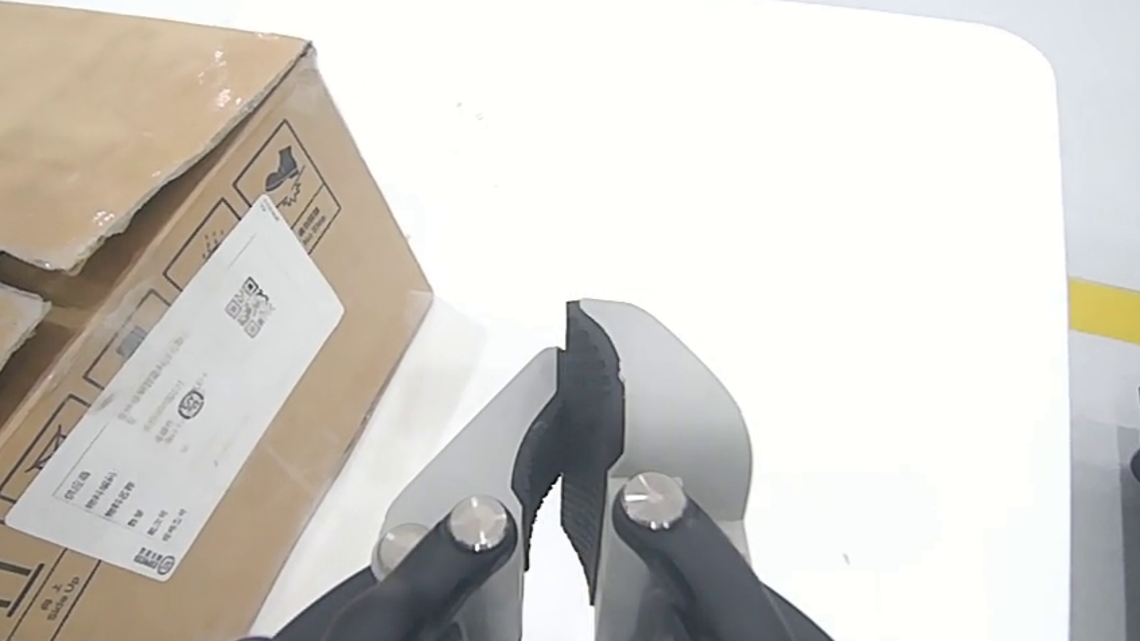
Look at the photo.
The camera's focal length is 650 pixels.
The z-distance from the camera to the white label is 20.9 cm.
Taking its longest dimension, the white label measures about 12.4 cm.
